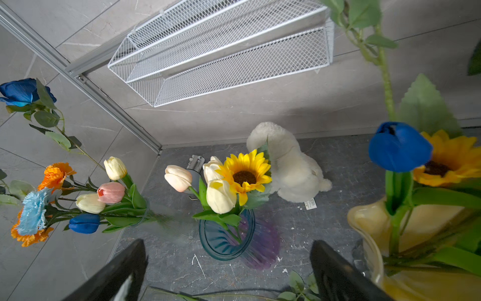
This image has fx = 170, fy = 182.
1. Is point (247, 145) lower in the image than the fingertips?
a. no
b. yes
a.
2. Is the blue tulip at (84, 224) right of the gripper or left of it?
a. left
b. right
a.
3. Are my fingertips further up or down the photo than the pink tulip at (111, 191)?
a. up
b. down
b.
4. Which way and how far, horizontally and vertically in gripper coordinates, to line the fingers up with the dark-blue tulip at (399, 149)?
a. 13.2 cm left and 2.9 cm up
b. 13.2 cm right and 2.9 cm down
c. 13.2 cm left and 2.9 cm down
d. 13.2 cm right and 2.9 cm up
d.
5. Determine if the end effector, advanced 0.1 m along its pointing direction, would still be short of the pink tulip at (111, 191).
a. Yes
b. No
a.
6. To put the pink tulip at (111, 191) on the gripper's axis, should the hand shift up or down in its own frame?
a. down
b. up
a.
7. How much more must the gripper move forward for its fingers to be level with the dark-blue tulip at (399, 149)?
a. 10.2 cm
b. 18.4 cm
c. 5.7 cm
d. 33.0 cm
c.
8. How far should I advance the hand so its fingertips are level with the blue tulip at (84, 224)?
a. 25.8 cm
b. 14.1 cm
b.
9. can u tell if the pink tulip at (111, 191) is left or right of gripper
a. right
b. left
b.
